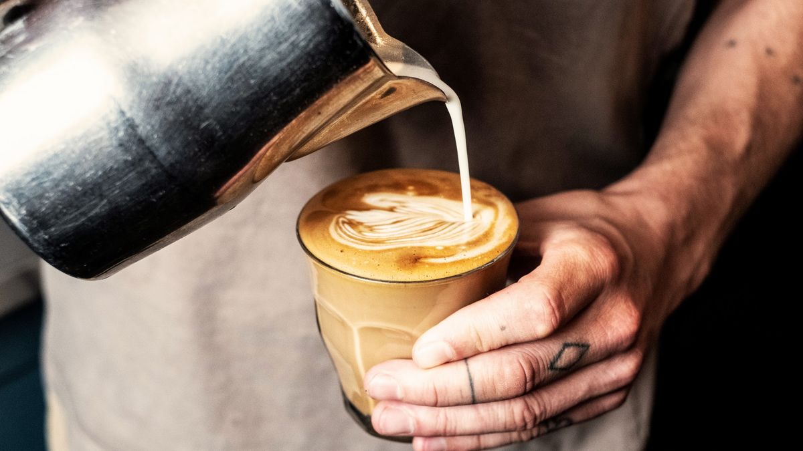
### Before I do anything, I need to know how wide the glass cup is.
80mm

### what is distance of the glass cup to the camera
338mm

